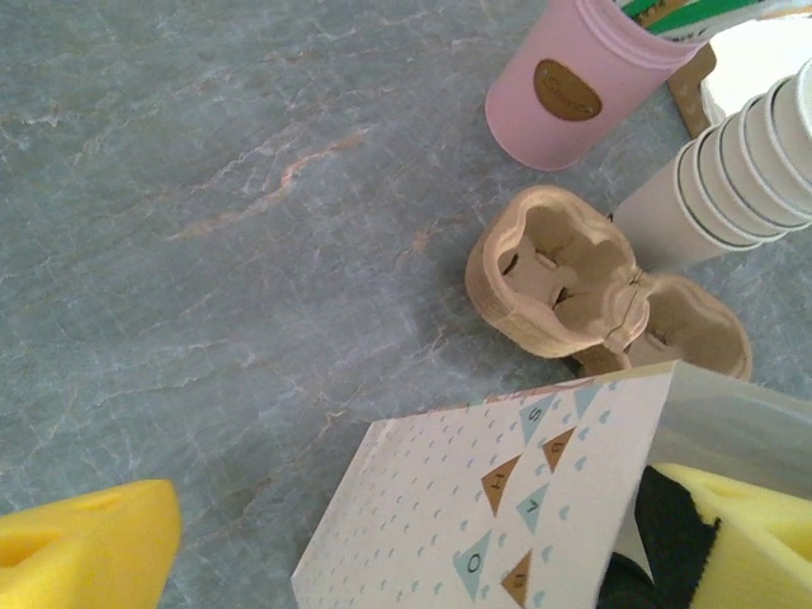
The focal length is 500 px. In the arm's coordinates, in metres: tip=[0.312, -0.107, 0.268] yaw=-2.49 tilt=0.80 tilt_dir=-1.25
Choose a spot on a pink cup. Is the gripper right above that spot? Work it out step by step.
Pink cup: pixel (588, 64)
Spot straight below the gripper: (286, 469)
Gap right in the picture ~ 0.177 m
Gap up in the picture ~ 0.263 m
Picture right, in the arm's axes = (cos(yaw), sin(yaw)) = (cos(-2.49), sin(-2.49)) = (-0.795, -0.606)
Picture up, in the arm's axes = (-sin(yaw), cos(yaw)) = (0.606, -0.795)
Move = gap right * picture right + gap up * picture up = 0.177 * (-0.795, -0.606) + 0.263 * (0.606, -0.795) = (0.019, -0.316) m
New position = tip + move = (0.312, -0.107) + (0.019, -0.316) = (0.331, -0.423) m
Distance to move = sqrt(0.019**2 + (-0.316)**2) = 0.317 m
Lined up (within 0.02 m)? 0.317 >= 0.02, so no
